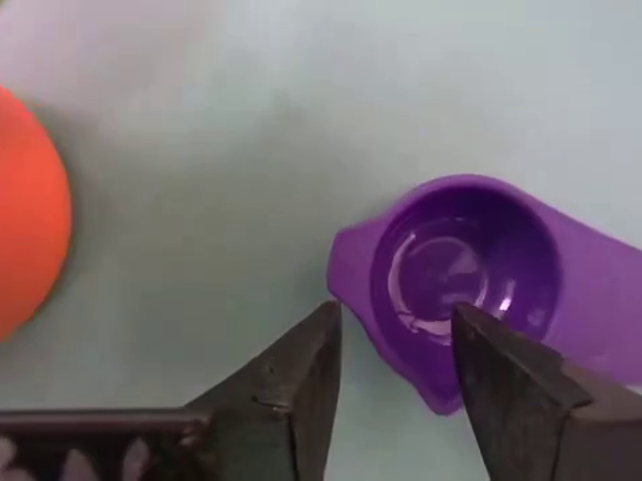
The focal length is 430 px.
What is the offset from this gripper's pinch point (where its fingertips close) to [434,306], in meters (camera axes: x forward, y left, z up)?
(0.010, -0.012, 0.002)

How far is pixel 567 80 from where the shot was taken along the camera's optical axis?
13.0 cm

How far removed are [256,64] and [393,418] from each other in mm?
114

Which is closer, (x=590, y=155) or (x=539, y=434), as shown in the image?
(x=539, y=434)

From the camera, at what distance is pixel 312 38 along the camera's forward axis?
13.0 cm

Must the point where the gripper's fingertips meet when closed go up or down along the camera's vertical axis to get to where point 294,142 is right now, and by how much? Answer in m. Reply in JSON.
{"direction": "up", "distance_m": 0.049}

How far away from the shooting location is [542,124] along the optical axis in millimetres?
130

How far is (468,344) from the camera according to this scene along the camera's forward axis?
0.089 metres

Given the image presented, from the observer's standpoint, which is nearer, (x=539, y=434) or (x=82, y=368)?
(x=539, y=434)

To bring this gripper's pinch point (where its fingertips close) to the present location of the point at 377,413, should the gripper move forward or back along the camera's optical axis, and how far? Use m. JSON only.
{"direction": "forward", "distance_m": 0.023}

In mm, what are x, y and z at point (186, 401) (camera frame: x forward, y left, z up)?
(131, 39, -48)

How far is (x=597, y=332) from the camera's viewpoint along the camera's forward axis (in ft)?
0.356

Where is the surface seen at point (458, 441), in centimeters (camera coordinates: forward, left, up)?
(13.1, -4.3, -6.3)

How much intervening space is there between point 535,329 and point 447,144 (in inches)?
2.34

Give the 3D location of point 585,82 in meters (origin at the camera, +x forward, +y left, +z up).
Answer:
(0.130, -0.084, 0.050)

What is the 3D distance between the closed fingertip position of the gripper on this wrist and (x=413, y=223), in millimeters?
26

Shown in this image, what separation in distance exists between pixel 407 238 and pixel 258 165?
4.9 cm

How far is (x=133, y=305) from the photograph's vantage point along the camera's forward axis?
0.130 meters

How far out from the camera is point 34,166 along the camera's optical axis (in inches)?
4.25

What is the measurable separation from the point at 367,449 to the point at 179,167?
0.333 feet

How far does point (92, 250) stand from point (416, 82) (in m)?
0.107

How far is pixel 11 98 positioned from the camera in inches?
4.31

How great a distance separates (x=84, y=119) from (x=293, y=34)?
0.213ft

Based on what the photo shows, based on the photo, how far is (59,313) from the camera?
0.130m
